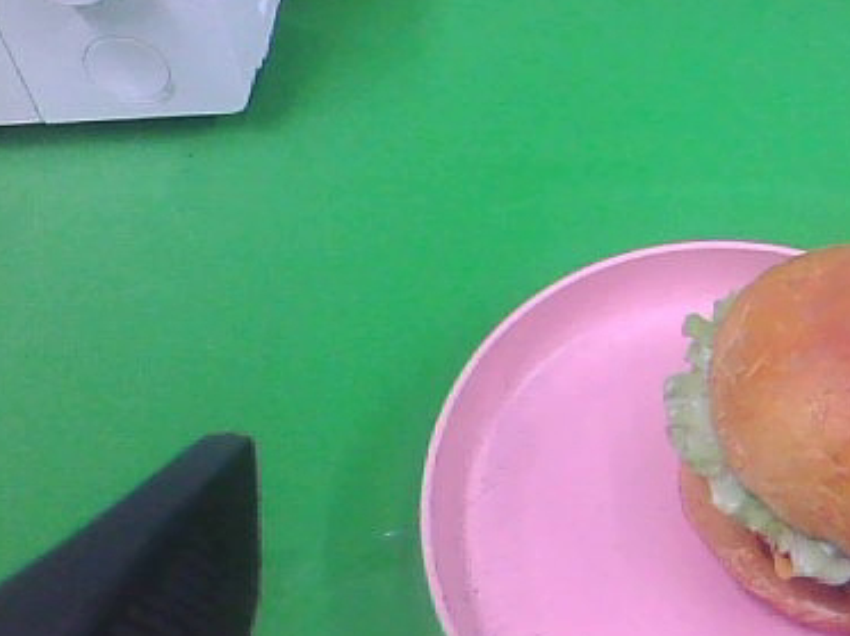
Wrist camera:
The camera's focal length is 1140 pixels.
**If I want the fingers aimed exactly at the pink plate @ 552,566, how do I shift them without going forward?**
Left 0.3 centimetres; down 16.9 centimetres.

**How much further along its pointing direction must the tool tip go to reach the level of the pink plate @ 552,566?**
About 21.2 centimetres.

